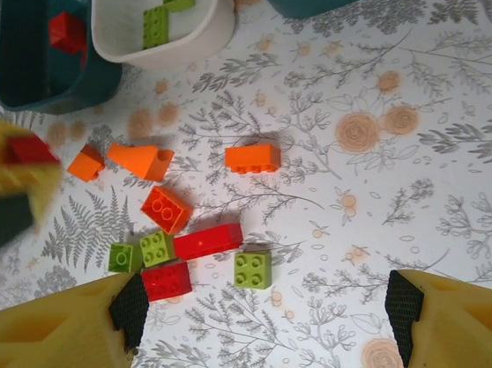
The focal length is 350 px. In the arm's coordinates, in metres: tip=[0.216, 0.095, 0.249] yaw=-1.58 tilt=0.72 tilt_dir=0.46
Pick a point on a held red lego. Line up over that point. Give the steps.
Held red lego: at (30, 150)
Going straight down, the gripper lands at: (363, 240)
Offset right in the image ≈ -0.195 m
Offset up in the image ≈ 0.068 m
Image right, in the arm's axes = (cos(yaw), sin(yaw)) = (cos(-1.58), sin(-1.58)) = (-0.009, -1.000)
Image up, in the arm's axes = (-sin(yaw), cos(yaw)) = (1.000, -0.009)
Move = offset right * image right + offset up * image up = -0.195 * (-0.009, -1.000) + 0.068 * (1.000, -0.009) = (0.070, 0.194) m
Goal = tip + move = (0.216, 0.095) + (0.070, 0.194) = (0.286, 0.289) m
Length of the move = sqrt(0.070^2 + 0.194^2) = 0.206 m
Already lined up (within 0.02 m)? 0.206 >= 0.02, so no
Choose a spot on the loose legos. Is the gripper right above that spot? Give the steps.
Loose legos: at (208, 242)
Going straight down, the gripper lands at: (363, 240)
Offset right in the image ≈ -0.141 m
Offset up in the image ≈ 0.001 m
Image right, in the arm's axes = (cos(yaw), sin(yaw)) = (cos(-1.58), sin(-1.58)) = (-0.009, -1.000)
Image up, in the arm's axes = (-sin(yaw), cos(yaw)) = (1.000, -0.009)
Move = offset right * image right + offset up * image up = -0.141 * (-0.009, -1.000) + 0.001 * (1.000, -0.009) = (0.002, 0.141) m
Goal = tip + move = (0.216, 0.095) + (0.002, 0.141) = (0.218, 0.236) m
Length of the move = sqrt(0.002^2 + 0.141^2) = 0.141 m
Lined up (within 0.02 m)? 0.141 >= 0.02, so no
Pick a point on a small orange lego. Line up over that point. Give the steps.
Small orange lego: at (86, 163)
Going straight down, the gripper lands at: (363, 240)
Offset right in the image ≈ -0.316 m
Offset up in the image ≈ 0.093 m
Image right, in the arm's axes = (cos(yaw), sin(yaw)) = (cos(-1.58), sin(-1.58)) = (-0.009, -1.000)
Image up, in the arm's axes = (-sin(yaw), cos(yaw)) = (1.000, -0.009)
Move = offset right * image right + offset up * image up = -0.316 * (-0.009, -1.000) + 0.093 * (1.000, -0.009) = (0.096, 0.315) m
Goal = tip + move = (0.216, 0.095) + (0.096, 0.315) = (0.312, 0.410) m
Length of the move = sqrt(0.096^2 + 0.315^2) = 0.329 m
Already lined up (within 0.02 m)? 0.329 >= 0.02, so no
